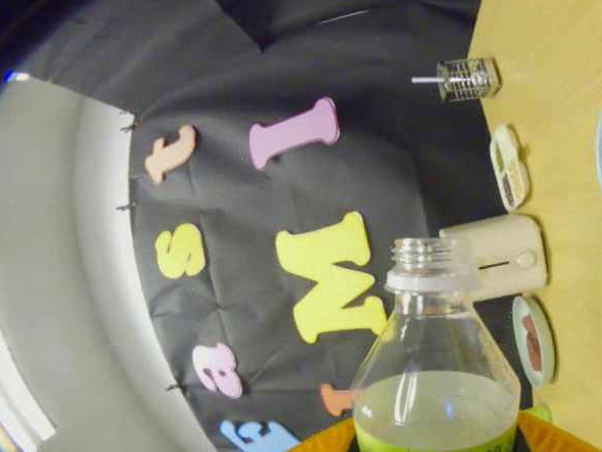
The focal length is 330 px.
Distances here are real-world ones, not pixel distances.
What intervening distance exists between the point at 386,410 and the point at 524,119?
57.4 cm

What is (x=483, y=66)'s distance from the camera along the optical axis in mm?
482

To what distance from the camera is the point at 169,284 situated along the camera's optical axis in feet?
3.816

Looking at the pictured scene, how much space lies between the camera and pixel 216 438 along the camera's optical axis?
3.882 feet

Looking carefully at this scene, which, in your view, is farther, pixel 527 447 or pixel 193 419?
pixel 193 419

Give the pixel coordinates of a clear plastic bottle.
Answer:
(435, 385)

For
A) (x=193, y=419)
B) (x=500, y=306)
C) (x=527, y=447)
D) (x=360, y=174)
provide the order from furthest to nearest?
(x=193, y=419), (x=360, y=174), (x=500, y=306), (x=527, y=447)

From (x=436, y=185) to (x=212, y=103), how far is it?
2.692 ft

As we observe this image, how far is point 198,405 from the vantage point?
1.194 metres

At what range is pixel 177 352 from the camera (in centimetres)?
120.3

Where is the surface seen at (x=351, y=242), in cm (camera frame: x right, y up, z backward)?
(12.9, -5.0, -84.4)

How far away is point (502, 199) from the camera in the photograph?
2.162ft

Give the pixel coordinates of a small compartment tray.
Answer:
(509, 167)

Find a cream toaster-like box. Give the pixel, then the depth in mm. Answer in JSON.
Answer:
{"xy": [504, 257], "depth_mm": 447}

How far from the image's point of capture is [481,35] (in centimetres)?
52.0

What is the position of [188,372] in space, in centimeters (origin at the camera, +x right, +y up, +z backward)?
(-52.8, -63.3, -119.1)

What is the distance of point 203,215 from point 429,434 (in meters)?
1.061

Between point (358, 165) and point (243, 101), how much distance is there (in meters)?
0.480

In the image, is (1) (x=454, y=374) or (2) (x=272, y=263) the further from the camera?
(2) (x=272, y=263)

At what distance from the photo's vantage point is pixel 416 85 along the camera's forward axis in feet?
2.459
